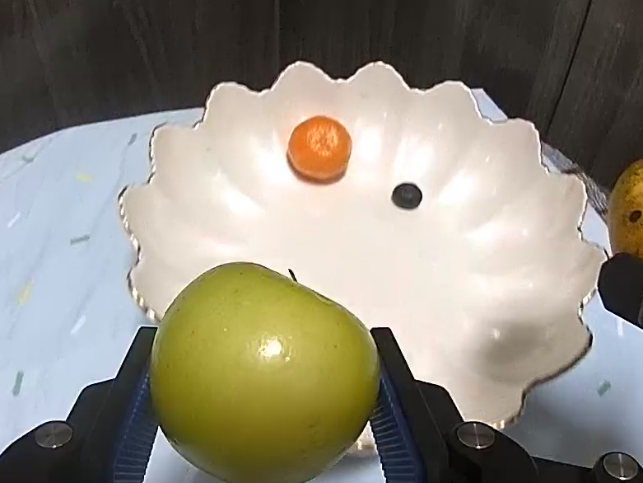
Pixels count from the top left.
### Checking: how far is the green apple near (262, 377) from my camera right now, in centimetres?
I'd say 8.0 centimetres.

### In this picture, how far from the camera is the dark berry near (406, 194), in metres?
0.352 metres.

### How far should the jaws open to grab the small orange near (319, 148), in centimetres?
That'd be about 4.7 centimetres.

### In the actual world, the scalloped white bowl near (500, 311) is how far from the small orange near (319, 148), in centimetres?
Around 16.5 centimetres.

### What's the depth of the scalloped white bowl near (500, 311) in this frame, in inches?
About 11.3 inches.

